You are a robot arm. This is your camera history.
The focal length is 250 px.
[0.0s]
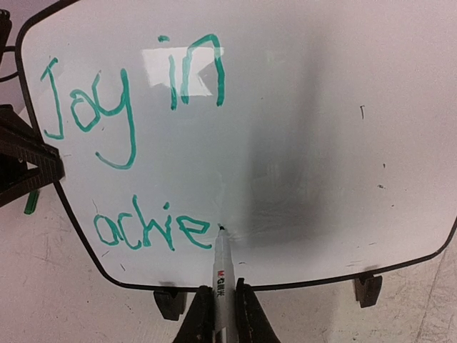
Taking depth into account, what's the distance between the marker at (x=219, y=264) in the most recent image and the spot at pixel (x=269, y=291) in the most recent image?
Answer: 106 millimetres.
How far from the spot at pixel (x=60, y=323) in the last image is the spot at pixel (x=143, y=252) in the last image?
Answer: 160 millimetres.
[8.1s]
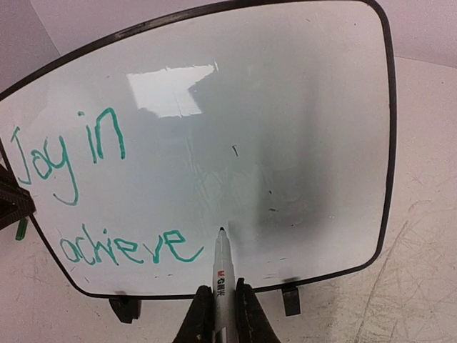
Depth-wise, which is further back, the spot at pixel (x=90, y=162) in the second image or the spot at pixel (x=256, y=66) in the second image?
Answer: The spot at pixel (x=90, y=162) in the second image.
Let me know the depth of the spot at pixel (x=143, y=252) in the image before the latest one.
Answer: 165 millimetres.
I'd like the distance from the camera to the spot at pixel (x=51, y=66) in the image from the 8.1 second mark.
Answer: 125 millimetres.
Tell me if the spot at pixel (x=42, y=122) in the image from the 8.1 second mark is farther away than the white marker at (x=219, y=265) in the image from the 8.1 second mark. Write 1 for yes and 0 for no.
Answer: 1
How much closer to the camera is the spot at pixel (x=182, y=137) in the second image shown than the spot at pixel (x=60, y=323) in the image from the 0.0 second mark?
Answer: 44 millimetres.
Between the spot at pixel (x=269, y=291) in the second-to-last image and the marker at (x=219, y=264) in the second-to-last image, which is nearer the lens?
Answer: The marker at (x=219, y=264) in the second-to-last image.
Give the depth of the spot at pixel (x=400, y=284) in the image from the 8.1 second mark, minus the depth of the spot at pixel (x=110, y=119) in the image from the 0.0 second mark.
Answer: 59 millimetres.
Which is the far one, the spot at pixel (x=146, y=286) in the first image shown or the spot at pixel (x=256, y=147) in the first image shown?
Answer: The spot at pixel (x=146, y=286) in the first image shown.
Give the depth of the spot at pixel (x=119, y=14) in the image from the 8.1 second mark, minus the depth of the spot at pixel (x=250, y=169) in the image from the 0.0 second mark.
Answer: 366 millimetres.
